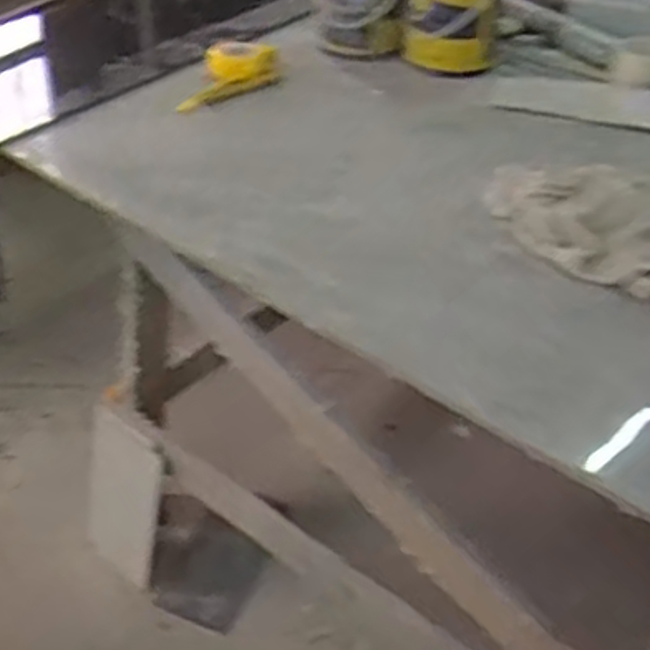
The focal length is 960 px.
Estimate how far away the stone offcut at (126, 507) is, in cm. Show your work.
Endpoints: (101, 403), (145, 589)
True size ≈ 34.5 cm
Apparent size = √((145 − 101)² + (589 − 403)²) = 191 px
Distance from the camera = focal length × true size / apparent size = 960 × 34.5 / 191 = 173.4 cm
